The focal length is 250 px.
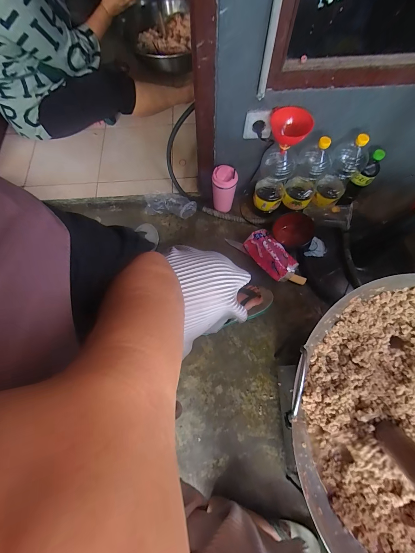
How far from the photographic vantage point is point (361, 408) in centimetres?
49.8

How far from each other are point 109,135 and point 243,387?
44.21 inches

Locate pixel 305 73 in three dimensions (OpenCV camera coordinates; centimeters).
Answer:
(24.0, -49.6, 59.9)

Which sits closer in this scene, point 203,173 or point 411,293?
point 411,293

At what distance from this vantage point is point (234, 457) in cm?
69.1

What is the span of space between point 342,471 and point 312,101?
84.6 centimetres

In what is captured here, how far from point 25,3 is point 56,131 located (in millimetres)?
365

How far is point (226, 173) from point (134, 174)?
39.4 centimetres

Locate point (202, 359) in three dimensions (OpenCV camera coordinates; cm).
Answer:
(-1.5, 25.9, 77.0)

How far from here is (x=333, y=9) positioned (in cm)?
50.7

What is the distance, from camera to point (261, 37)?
52.6 centimetres

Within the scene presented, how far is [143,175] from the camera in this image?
963mm

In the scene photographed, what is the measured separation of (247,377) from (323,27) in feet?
2.916

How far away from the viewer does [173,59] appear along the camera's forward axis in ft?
3.384

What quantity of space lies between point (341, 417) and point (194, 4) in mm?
857

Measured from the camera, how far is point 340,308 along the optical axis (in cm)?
52.9

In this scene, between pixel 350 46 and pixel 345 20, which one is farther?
pixel 350 46

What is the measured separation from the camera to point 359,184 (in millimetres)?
827

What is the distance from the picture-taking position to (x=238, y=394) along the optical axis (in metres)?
0.738

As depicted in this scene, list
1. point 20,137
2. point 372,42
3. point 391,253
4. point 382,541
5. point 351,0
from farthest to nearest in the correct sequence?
point 20,137 → point 391,253 → point 372,42 → point 351,0 → point 382,541

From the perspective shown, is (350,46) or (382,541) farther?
(350,46)

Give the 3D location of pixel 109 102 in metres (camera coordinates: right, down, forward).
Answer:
(-0.377, -0.668, 0.942)

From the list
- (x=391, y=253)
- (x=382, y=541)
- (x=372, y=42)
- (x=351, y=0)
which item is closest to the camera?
(x=382, y=541)
